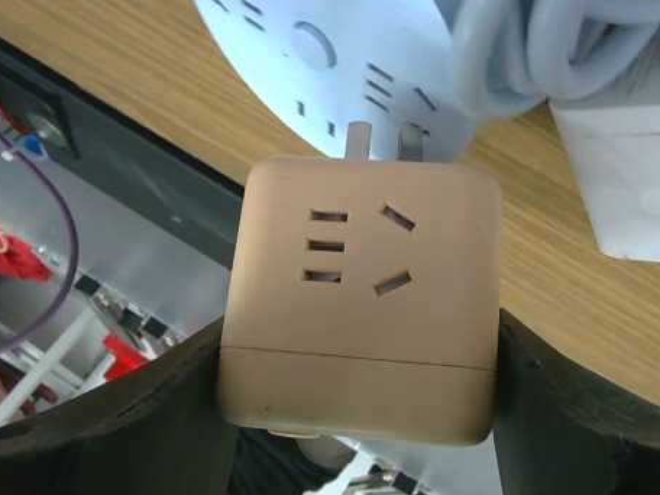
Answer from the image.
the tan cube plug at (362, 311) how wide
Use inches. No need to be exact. approx. 2 inches
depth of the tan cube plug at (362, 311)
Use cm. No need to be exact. approx. 12 centimeters
